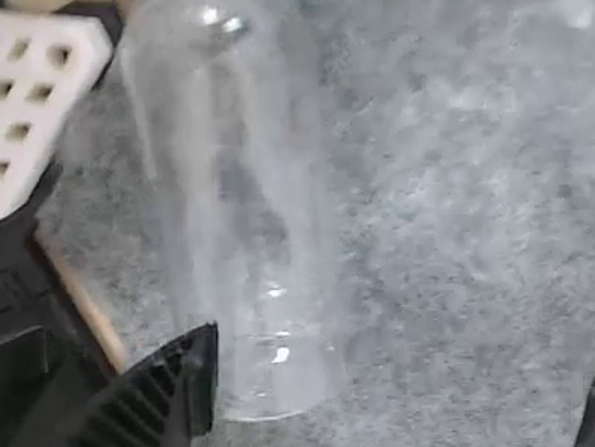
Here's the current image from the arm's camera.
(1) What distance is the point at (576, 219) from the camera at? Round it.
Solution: 18 cm, roughly.
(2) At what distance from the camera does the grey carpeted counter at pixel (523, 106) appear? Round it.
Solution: Approximately 17 cm.
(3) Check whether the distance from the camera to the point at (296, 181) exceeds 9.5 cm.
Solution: Yes.
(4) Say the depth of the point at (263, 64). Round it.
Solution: Its depth is about 17 cm.
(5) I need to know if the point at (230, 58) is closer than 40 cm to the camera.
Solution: Yes.
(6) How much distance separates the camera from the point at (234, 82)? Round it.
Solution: Around 17 cm.
